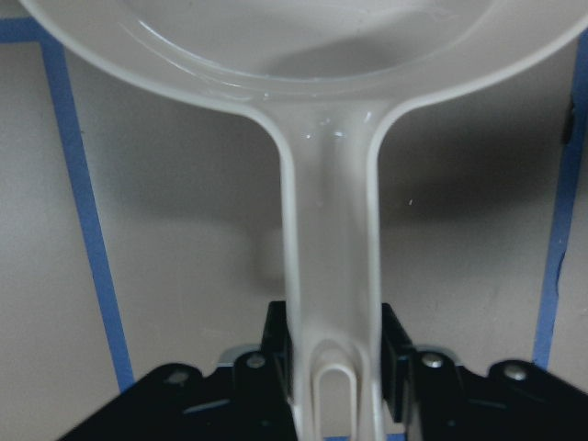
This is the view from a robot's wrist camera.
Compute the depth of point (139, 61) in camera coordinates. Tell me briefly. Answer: Looks like 15.7 centimetres.
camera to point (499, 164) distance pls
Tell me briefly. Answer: 20.9 centimetres or so.
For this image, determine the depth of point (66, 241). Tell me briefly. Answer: Somewhere near 21.8 centimetres.
